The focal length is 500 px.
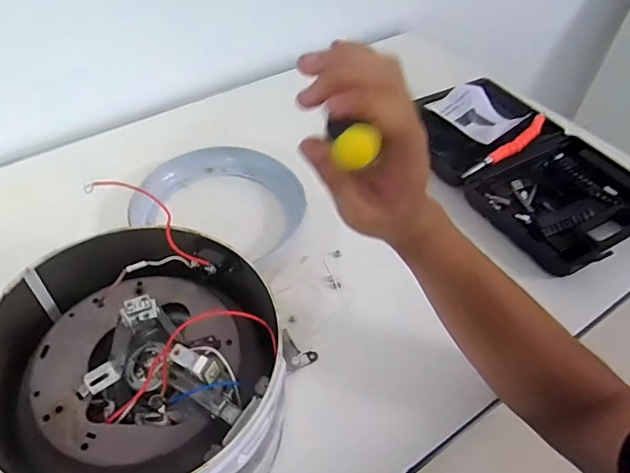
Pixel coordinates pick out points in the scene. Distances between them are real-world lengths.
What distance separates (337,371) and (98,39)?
0.84 m

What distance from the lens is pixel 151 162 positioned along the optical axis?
2.276ft

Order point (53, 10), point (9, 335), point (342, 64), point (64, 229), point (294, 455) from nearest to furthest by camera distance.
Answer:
point (342, 64) < point (9, 335) < point (294, 455) < point (64, 229) < point (53, 10)

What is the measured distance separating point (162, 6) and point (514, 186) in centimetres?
75.4

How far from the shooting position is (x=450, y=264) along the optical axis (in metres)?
0.37

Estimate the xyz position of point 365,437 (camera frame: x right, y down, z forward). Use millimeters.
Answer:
(53, 214, 532)

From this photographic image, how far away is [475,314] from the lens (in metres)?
0.39

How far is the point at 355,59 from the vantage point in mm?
293

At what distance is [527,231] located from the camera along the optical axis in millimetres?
590

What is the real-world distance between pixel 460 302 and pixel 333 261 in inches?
7.96

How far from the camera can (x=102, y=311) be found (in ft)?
1.26

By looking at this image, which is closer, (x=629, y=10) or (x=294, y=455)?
(x=294, y=455)

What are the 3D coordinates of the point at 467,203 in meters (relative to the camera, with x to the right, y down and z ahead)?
(0.193, -0.042, 0.638)

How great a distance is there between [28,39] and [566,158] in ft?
3.25

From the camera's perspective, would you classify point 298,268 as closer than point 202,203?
Yes

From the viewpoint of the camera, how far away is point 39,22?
95.9cm

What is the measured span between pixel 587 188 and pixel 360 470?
42.4 cm

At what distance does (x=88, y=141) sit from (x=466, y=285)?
0.57 metres

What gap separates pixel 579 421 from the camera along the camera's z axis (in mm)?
402

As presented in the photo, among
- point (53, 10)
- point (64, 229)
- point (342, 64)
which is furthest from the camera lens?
point (53, 10)

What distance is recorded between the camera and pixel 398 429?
0.54 metres

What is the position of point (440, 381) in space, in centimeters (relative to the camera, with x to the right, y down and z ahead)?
(13.5, 15.6, 54.0)
